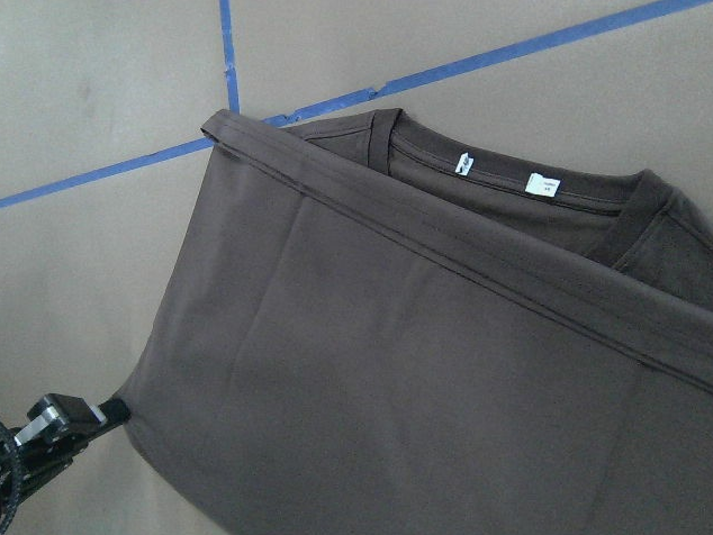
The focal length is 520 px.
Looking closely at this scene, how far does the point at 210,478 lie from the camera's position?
42.1cm

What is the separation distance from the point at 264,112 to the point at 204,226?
0.357ft

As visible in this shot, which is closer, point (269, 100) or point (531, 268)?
point (531, 268)

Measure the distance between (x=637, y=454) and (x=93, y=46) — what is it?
58.3cm

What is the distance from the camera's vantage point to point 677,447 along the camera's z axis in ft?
0.980

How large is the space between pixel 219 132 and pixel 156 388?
0.749ft

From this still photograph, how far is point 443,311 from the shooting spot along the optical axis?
0.358 metres

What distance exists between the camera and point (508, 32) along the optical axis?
35.4 centimetres

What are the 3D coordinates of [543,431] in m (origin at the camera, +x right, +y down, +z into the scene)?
(0.118, 0.103, 0.328)

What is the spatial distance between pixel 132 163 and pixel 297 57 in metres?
0.189

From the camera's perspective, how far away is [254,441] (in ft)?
1.336

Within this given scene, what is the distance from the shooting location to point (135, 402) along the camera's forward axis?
0.462 meters

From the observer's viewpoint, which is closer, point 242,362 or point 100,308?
point 242,362

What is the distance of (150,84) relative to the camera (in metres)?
0.484

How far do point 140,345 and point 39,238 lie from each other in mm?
175

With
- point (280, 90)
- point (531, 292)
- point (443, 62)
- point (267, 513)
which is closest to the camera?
point (531, 292)

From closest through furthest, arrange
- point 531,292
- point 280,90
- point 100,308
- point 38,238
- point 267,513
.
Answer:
point 531,292
point 267,513
point 280,90
point 100,308
point 38,238

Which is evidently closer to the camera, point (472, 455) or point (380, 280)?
point (472, 455)

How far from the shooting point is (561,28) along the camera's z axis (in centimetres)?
34.0

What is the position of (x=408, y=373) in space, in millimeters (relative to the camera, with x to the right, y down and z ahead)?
(37, 75, 365)

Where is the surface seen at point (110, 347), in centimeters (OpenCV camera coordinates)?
(-22.8, 7.5, 48.3)

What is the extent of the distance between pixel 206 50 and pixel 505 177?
29.0cm

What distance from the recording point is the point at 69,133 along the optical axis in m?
0.526
